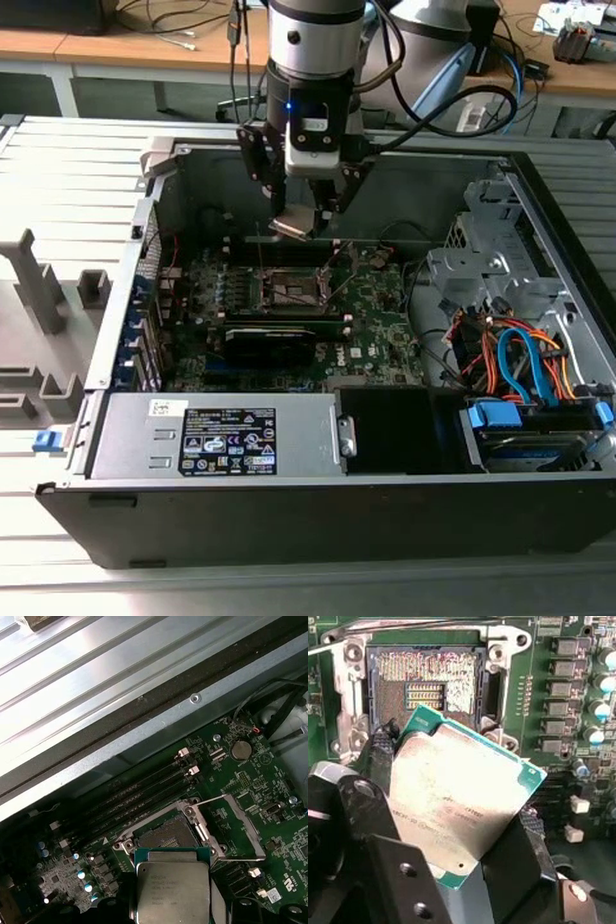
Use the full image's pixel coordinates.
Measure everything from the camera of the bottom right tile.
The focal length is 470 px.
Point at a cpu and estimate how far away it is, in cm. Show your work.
Position in the image: (460, 807)
Opposite edges: (393, 760), (500, 832)
Size in the image = sqrt((500 - 393)^2 + (832 - 760)^2) = 129 px
True size ≈ 4.0 cm
Distance = focal length * true size / size in the image = 470 * 4.0 / 129 = 14.6 cm
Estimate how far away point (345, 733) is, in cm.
24.2
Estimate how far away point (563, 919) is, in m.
0.108
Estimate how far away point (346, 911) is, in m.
0.094
